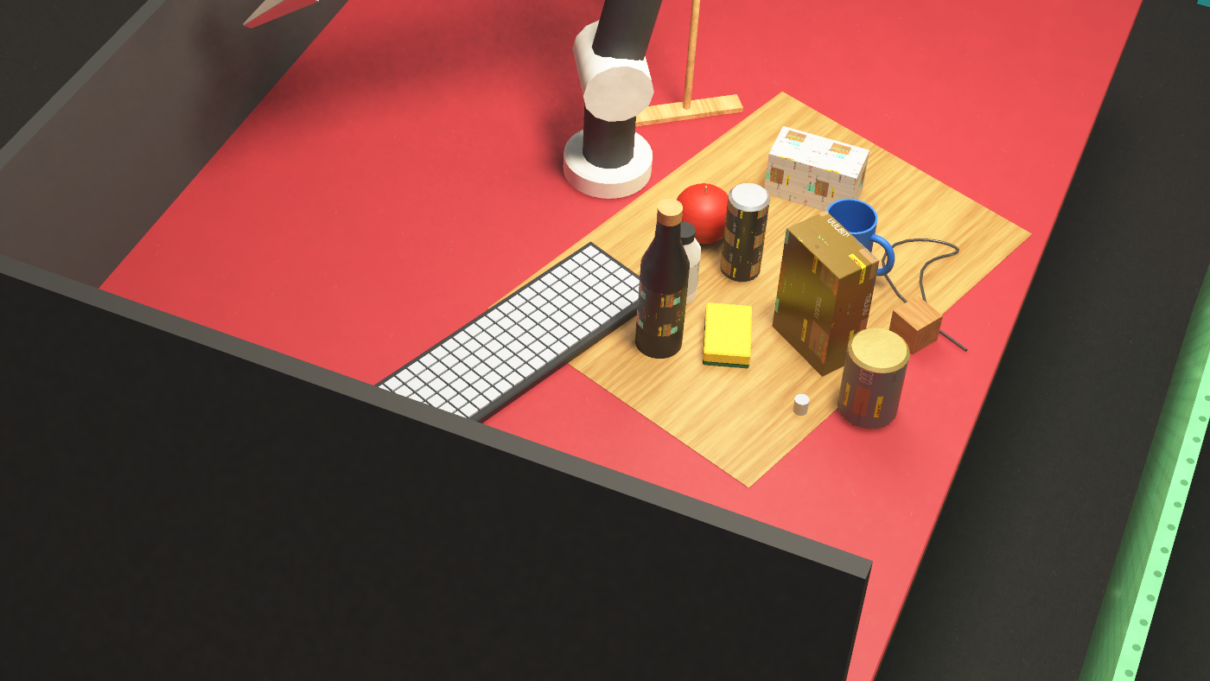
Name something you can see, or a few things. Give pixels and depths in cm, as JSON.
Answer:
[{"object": "bottle", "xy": [663, 286], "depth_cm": 242.4}, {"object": "cylinder", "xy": [800, 404], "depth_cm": 244.6}]

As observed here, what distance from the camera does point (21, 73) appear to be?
161.07 inches

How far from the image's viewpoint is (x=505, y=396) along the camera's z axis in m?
2.444

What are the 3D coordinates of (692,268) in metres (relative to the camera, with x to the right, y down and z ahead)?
(0.111, -0.092, 2.541)

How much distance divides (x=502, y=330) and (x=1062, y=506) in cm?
130.9

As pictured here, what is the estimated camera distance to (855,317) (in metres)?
2.459

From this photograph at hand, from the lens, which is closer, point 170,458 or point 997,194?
point 170,458

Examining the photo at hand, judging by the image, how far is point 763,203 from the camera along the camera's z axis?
8.289ft

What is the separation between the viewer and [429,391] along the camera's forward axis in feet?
8.007

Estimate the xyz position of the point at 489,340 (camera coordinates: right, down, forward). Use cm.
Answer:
(-14.4, -0.1, 250.4)

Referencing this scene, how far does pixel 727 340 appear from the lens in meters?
2.510

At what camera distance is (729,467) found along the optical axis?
239.8 cm

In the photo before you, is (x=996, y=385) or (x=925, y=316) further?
(x=996, y=385)

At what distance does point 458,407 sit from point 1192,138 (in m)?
2.227

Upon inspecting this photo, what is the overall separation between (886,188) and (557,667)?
1117mm

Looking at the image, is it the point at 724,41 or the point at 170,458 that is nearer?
the point at 170,458

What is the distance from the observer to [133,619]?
6.997ft

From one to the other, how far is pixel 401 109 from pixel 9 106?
1500mm
